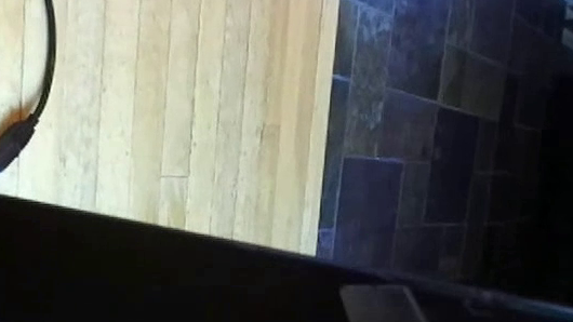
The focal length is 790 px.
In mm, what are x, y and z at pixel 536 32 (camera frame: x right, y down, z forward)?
(785, -396, 2619)

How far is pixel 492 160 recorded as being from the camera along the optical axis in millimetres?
2390

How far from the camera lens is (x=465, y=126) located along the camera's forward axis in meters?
2.179

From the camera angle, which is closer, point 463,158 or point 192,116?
point 192,116

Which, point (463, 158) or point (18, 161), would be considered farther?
point (463, 158)

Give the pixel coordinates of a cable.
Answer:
[47,15]

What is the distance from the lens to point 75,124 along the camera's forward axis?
3.283 ft

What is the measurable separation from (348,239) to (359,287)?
1.533 meters

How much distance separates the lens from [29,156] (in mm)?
941

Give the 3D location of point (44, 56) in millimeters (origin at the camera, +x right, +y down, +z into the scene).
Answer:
(-289, -124, 950)

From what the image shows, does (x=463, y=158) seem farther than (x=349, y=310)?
Yes

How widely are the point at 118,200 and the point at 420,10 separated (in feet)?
3.404

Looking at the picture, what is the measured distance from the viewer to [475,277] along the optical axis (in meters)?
2.376

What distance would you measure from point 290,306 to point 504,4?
2270mm

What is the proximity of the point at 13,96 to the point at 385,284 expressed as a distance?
829 mm

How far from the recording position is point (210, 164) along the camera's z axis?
48.76 inches

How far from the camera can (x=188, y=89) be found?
1178 mm

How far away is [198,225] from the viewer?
1225 millimetres
